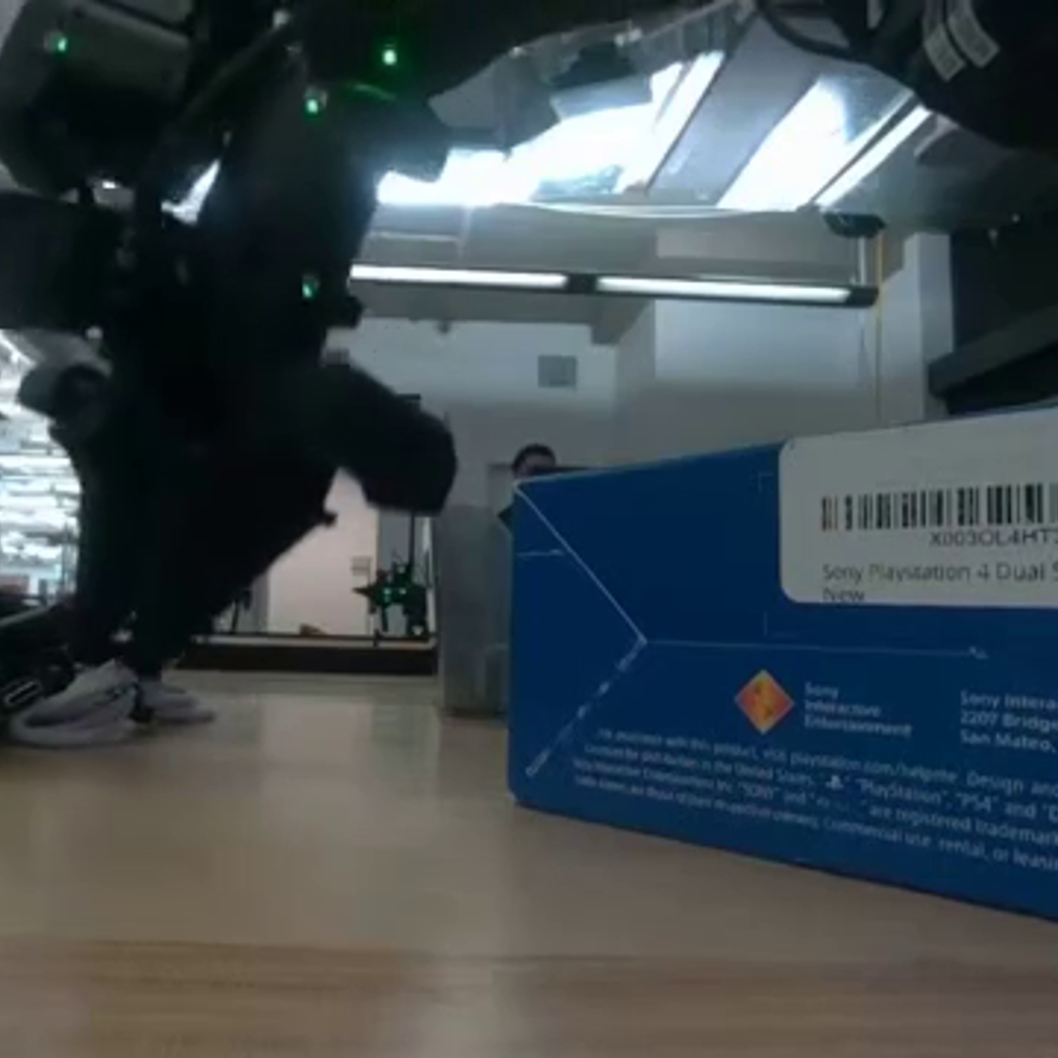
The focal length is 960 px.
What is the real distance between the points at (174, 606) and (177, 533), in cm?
2.4
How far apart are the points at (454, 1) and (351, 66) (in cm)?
4.3
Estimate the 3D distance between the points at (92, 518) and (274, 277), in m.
0.103
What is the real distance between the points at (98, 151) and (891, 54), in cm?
32.7
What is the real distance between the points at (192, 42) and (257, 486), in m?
0.157
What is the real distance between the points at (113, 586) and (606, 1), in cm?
28.4
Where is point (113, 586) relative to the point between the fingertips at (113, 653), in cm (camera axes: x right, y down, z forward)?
-0.5, -2.1, 1.7
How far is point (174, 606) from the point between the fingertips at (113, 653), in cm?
3.4
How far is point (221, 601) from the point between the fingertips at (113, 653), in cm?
4.2
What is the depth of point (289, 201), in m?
0.312
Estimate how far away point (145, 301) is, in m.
0.268
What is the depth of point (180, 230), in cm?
26.5
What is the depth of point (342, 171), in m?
0.321
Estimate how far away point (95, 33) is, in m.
0.315
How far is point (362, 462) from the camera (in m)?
0.256
